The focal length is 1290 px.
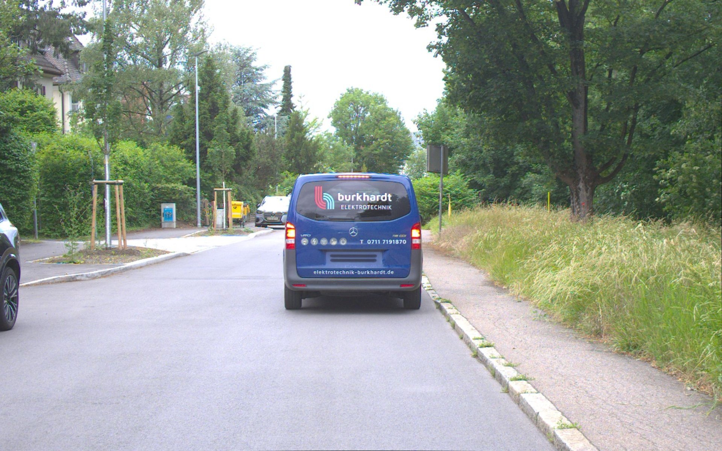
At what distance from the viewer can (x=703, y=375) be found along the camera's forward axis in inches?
398

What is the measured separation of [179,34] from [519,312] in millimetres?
60086

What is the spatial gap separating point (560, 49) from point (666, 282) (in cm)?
2596

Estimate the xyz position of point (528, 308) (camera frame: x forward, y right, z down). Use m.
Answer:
(17.02, 2.24, 1.15)

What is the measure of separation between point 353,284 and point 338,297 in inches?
12.2

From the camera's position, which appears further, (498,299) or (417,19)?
(417,19)

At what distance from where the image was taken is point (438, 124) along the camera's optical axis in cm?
7842

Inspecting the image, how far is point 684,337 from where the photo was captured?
35.4 feet

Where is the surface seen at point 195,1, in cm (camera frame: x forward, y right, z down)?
(6937, -877, -1174)

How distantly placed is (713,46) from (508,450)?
33.5 metres

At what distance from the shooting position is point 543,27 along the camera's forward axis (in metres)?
36.3

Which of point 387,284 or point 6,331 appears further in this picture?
point 387,284

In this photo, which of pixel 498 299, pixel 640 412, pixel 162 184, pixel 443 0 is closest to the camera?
pixel 640 412

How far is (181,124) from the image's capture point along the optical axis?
6870cm

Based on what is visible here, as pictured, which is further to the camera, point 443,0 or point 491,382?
point 443,0

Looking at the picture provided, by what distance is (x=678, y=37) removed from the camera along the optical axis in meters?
34.7

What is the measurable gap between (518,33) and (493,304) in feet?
70.7

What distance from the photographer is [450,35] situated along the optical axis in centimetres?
4277

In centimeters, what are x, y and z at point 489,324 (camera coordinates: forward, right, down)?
(1469, 149, 118)

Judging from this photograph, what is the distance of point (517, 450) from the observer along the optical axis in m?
7.84

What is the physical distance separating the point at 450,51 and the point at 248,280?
68.5 ft

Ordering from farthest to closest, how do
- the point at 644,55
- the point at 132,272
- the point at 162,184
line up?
1. the point at 162,184
2. the point at 644,55
3. the point at 132,272

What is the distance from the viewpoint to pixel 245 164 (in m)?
65.2
